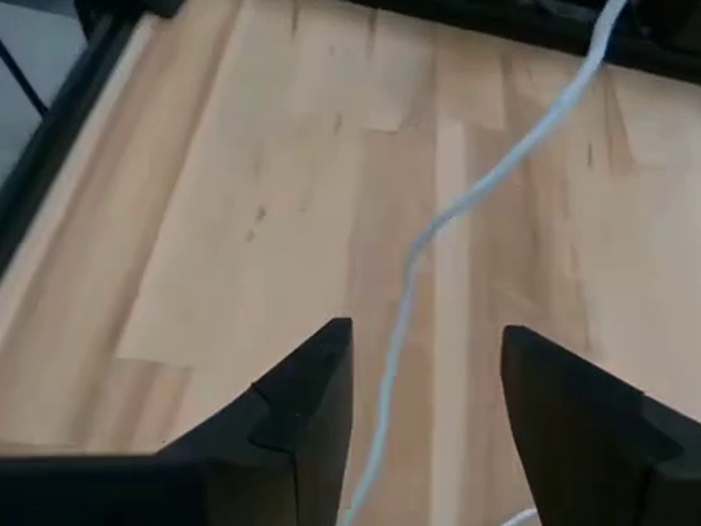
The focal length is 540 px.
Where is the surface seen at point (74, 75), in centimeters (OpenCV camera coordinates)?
(-14.6, -10.0, 29.1)

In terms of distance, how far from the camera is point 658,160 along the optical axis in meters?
0.33

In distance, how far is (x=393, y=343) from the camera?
0.24m

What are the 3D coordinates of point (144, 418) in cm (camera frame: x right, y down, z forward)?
(-7.8, 5.9, 20.9)

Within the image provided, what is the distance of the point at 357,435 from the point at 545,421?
0.14 metres

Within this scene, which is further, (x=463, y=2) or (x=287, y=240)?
(x=463, y=2)

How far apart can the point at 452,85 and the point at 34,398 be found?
0.28 meters

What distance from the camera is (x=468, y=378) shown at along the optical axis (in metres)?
0.24

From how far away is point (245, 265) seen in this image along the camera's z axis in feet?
0.82

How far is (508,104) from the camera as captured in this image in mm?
337

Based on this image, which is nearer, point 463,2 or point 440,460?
point 440,460

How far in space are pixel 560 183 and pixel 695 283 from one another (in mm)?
92

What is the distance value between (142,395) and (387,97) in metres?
0.21

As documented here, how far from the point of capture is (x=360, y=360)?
234 millimetres

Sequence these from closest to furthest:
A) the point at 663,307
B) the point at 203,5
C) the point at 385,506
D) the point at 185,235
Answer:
1. the point at 385,506
2. the point at 185,235
3. the point at 663,307
4. the point at 203,5

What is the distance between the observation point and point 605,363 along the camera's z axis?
0.825ft

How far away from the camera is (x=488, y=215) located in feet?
0.94
